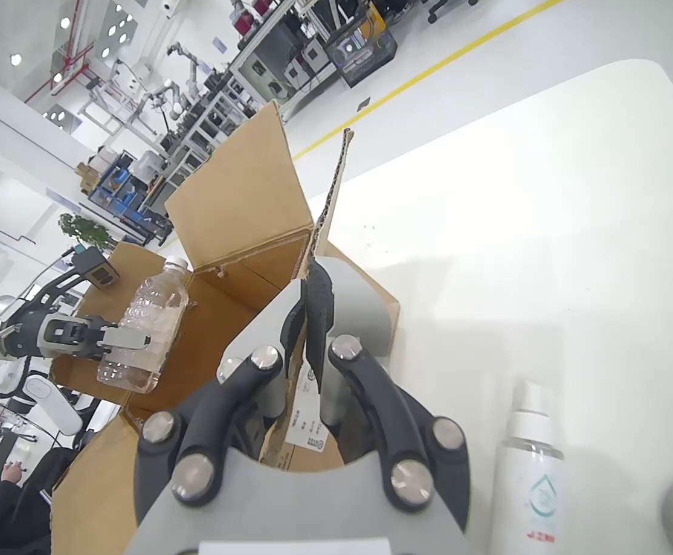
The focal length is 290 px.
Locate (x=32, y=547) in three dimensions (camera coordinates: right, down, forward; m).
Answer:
(-1.343, 1.209, 1.004)

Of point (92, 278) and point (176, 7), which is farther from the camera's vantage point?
point (176, 7)

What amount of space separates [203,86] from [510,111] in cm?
600.5

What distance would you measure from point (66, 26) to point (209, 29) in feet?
9.631

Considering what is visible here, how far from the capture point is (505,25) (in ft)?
5.326

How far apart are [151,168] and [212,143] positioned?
1.395m

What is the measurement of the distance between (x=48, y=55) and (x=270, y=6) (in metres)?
5.309

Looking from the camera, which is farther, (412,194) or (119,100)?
(119,100)

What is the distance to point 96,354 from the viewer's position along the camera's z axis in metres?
0.315

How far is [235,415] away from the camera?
70 mm

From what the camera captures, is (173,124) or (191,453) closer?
(191,453)

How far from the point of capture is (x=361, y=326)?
10.0 cm

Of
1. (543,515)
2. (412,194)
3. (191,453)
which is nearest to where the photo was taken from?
(191,453)

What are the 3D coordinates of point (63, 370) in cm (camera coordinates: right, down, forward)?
(-33.9, 11.6, 32.0)

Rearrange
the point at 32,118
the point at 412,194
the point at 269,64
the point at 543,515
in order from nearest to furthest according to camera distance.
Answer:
the point at 543,515 < the point at 412,194 < the point at 269,64 < the point at 32,118

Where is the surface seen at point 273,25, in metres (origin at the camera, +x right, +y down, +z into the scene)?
(-0.608, -2.483, 2.723)

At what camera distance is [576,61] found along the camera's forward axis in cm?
118.5

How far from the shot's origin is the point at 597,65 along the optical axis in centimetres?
109.9

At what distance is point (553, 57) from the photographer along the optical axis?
4.180ft

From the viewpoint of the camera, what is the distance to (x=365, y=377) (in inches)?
3.14

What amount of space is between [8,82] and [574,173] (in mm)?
8161

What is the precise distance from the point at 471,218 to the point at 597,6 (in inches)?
71.51

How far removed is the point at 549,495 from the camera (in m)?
0.175
